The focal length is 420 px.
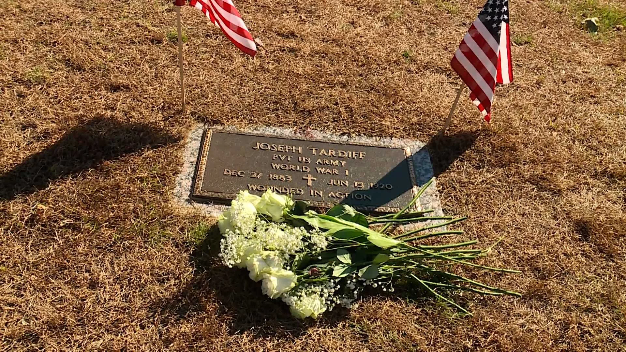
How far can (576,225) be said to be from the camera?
315 centimetres

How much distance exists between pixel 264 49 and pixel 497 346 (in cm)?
324

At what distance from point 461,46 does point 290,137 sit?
1.44 m

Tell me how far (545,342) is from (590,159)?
1.88 meters

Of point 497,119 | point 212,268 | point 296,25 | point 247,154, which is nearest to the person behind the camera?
point 212,268

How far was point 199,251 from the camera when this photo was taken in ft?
8.64

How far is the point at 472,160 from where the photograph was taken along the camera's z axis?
348cm

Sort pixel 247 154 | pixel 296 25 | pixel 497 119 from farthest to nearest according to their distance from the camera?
1. pixel 296 25
2. pixel 497 119
3. pixel 247 154

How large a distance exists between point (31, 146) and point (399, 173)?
2.67 m

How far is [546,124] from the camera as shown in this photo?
389cm

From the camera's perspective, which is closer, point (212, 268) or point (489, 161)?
point (212, 268)

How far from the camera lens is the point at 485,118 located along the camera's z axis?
10.9 ft

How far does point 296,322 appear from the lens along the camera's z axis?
2408 millimetres

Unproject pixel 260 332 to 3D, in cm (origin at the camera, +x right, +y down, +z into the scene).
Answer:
(-29, 87, 235)

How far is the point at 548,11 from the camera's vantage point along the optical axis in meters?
5.41

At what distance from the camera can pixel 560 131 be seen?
3846 millimetres

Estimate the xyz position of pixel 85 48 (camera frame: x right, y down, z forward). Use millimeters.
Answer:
(-2055, -1150, 3816)

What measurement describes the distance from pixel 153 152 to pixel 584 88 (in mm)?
4225

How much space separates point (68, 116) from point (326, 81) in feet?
7.15

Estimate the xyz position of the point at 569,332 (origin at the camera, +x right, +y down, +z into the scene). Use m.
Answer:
(1.56, 0.96, 2.57)

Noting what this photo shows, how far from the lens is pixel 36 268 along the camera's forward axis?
244 cm

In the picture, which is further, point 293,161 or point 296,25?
point 296,25

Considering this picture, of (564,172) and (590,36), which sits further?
(590,36)
